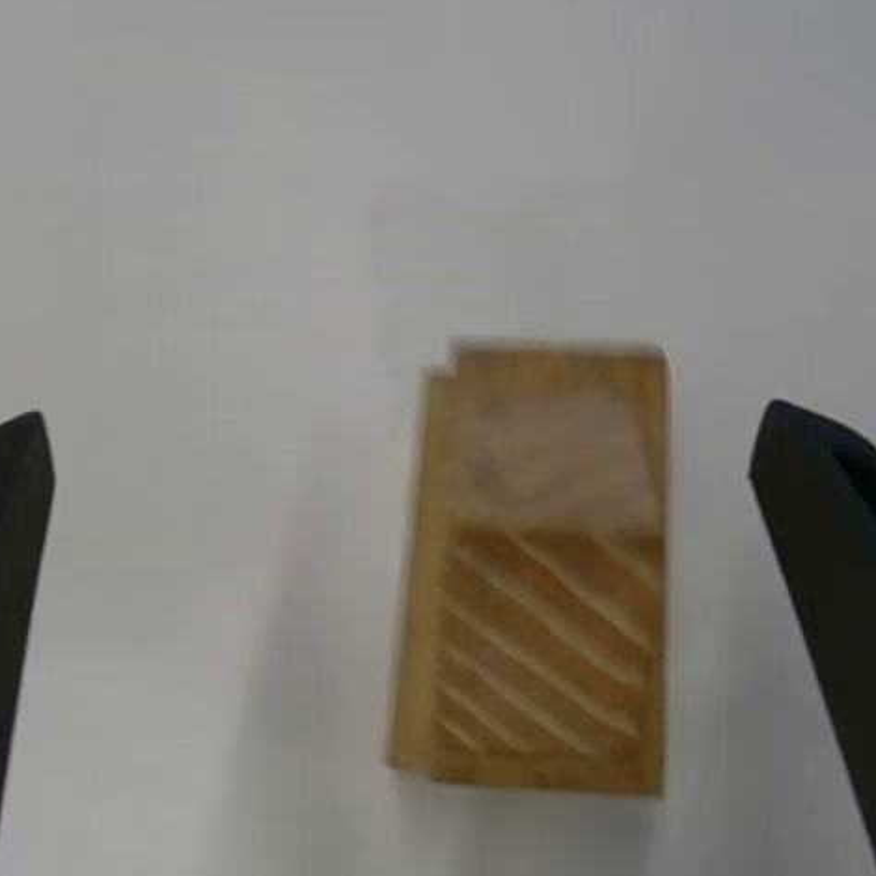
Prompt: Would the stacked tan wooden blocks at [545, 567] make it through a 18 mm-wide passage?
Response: no

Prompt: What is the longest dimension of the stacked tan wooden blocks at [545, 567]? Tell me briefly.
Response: That's around 60 mm.

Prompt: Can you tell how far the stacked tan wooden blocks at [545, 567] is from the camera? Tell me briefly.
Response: About 161 mm from the camera.

